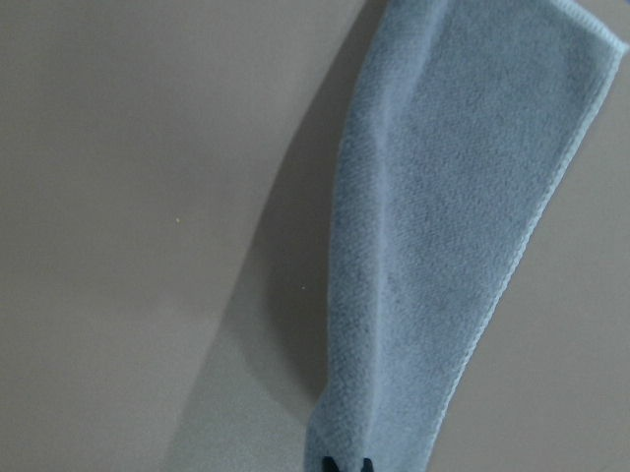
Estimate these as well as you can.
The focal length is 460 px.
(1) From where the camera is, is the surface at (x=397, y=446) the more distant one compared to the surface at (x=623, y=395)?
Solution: No
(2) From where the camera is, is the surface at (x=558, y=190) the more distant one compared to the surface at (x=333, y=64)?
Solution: Yes
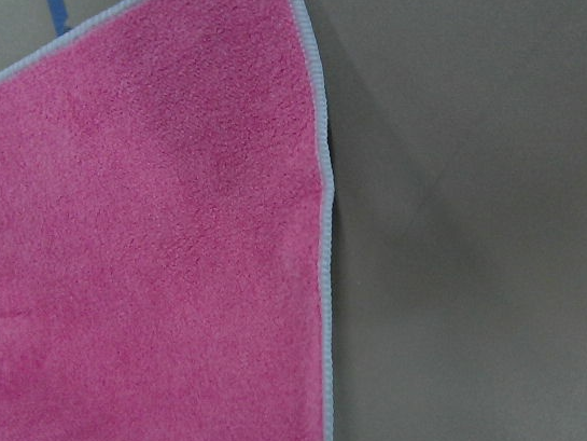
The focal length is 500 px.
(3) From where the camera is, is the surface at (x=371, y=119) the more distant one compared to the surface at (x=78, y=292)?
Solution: No
